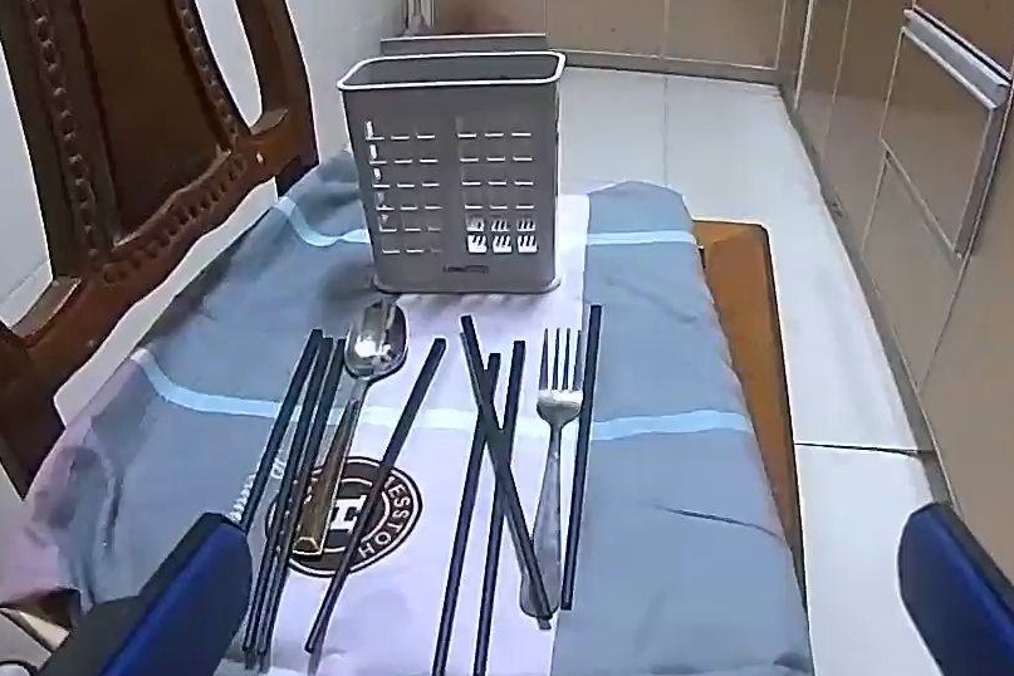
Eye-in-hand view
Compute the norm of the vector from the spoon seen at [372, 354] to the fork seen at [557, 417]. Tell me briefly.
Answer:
Roughly 5.0 inches in a straight line.
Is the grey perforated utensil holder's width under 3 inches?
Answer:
No
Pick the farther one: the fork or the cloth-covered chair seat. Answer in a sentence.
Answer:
The fork sits farther back.
